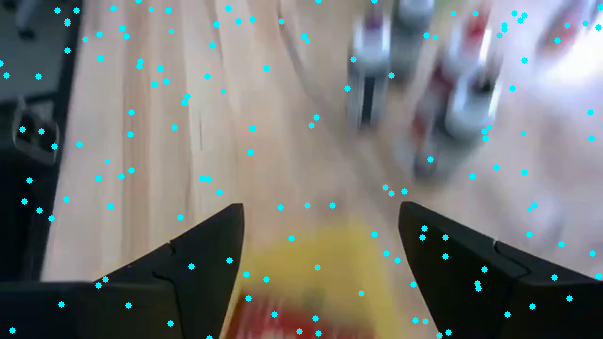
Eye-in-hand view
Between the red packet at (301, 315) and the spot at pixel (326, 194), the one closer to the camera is the red packet at (301, 315).
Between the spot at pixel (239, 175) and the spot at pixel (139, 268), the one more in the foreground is the spot at pixel (139, 268).
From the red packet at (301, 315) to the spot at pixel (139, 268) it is 19.9cm.
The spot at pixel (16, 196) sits 30.7cm from the camera.
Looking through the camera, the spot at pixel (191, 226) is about 27.7cm away.
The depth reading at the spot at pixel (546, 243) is 23.9cm.
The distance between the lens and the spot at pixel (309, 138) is 30.4cm.
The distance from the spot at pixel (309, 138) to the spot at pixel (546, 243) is 21.5cm.
